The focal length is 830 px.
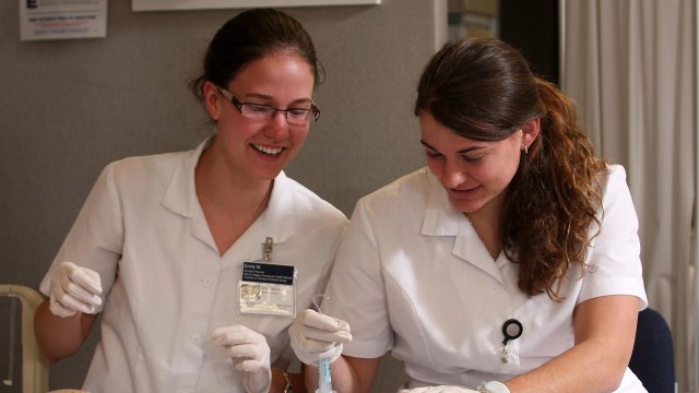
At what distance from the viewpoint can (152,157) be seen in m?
1.95

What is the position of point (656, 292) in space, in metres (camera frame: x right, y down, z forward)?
(0.79, 0.25, 2.13)

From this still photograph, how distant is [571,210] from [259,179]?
0.68m

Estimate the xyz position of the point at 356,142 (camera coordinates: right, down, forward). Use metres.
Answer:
(0.02, -0.14, 2.20)

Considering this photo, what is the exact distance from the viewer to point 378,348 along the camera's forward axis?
5.83ft

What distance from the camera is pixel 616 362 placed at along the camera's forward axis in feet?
5.28

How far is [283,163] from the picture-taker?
1.81 meters

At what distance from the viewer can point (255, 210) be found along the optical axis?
1921 millimetres

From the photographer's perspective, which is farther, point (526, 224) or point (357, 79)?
point (357, 79)

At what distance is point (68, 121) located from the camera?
2.32 meters

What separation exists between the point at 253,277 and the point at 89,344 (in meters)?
0.78

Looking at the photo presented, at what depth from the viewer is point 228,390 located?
181cm

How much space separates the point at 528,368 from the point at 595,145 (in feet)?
2.58

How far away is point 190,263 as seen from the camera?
1.82m

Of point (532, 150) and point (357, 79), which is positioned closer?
point (532, 150)

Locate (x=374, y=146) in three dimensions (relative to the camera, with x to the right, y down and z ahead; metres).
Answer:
(0.06, -0.13, 2.20)

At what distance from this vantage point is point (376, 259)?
1741 millimetres

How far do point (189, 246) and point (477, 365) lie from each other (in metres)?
0.67

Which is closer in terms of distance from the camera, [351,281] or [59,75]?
[351,281]

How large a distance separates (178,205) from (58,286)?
0.33 metres

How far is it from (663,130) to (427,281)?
0.82 m
